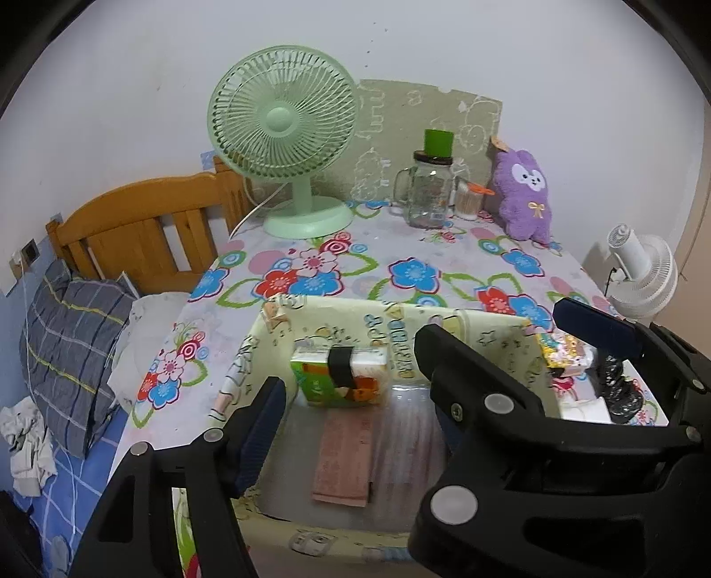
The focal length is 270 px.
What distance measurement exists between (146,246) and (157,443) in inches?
26.42

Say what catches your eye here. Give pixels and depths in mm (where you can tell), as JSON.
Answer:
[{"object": "glass mug jar", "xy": [426, 196]}, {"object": "purple plush", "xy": [526, 196], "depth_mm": 441}, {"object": "pillow", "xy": [72, 338]}, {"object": "pale yellow cartoon-print box", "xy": [445, 318], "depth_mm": 180}, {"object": "green fan", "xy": [284, 129], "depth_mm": 286}, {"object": "folded pink towel", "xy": [343, 463], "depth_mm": 174}]

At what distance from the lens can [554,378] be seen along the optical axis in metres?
0.24

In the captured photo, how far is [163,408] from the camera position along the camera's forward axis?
0.21 m

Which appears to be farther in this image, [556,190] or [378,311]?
[556,190]

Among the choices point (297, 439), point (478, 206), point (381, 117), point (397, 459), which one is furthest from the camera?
point (478, 206)

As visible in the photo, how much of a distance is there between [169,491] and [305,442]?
0.473ft

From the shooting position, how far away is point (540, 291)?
35.6 cm

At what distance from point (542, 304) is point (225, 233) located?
695mm

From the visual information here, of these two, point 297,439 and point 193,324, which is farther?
point 193,324

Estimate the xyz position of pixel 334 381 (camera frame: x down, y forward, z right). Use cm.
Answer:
(5.0, 19.0, -1.7)

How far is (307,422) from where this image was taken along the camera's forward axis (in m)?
0.21

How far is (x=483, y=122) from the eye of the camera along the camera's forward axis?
0.45 meters

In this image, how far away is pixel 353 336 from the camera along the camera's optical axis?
19.5cm

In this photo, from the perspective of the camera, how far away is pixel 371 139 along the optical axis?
1.621 ft

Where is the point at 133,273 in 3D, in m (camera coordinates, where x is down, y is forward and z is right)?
(-0.121, 0.653, -0.723)

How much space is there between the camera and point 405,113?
45.0 cm
